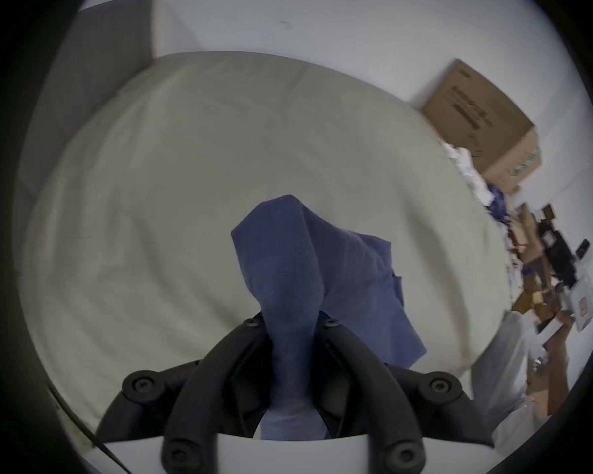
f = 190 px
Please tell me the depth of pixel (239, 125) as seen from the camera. 11.6 in
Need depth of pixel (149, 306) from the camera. 6.1 in
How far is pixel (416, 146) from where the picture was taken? 19.1 in
